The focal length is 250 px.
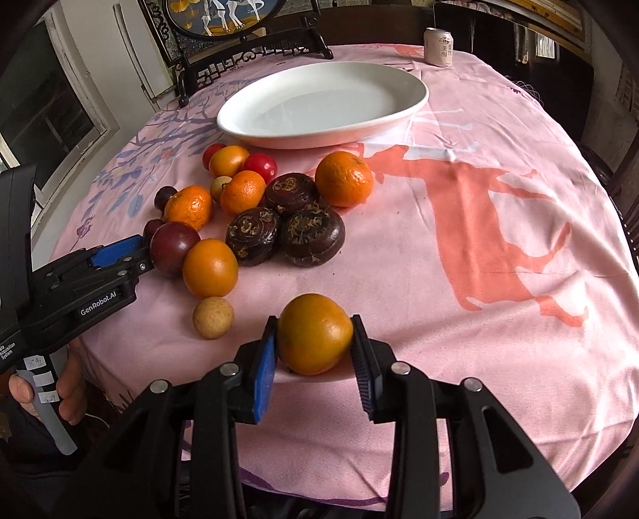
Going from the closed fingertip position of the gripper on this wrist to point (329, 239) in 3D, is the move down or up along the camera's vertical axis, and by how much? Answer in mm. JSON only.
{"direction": "up", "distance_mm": 49}

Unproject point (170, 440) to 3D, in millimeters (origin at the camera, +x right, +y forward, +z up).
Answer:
(-41, 46, -51)

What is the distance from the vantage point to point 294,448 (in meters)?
0.09

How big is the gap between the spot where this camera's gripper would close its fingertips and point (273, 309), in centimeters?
3.1

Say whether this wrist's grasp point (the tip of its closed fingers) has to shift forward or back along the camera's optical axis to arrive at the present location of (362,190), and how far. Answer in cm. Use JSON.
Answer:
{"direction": "forward", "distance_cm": 2.6}

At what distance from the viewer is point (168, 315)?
0.15 m

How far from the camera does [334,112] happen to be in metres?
0.25

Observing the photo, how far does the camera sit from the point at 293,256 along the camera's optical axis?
145 mm

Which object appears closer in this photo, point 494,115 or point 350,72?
point 494,115

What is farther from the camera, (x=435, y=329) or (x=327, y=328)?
(x=435, y=329)

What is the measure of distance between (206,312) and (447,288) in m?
0.14

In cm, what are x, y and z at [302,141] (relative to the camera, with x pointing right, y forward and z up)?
(-1.2, 18.7, 10.0)

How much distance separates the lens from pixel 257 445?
0.317 feet

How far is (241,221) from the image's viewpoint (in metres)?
0.16

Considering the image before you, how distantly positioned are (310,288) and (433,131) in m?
0.21

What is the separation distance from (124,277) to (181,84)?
0.59 meters

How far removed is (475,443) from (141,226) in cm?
30.4

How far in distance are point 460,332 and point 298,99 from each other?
0.33m

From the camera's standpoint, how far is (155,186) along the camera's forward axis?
0.25m

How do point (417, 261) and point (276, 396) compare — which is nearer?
point (276, 396)

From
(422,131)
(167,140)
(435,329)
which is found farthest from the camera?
(167,140)

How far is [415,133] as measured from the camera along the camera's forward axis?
0.696 ft

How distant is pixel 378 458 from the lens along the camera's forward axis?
85 mm

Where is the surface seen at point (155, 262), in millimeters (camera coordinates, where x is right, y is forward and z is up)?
(-110, 143, -1)

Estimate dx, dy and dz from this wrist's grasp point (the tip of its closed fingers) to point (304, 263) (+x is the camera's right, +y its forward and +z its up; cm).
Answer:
(-0.8, 1.8, 3.5)

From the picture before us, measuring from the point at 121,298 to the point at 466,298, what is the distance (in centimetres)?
20.7

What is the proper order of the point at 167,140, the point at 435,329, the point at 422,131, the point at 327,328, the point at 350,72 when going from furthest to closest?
the point at 167,140 > the point at 350,72 > the point at 422,131 > the point at 435,329 > the point at 327,328
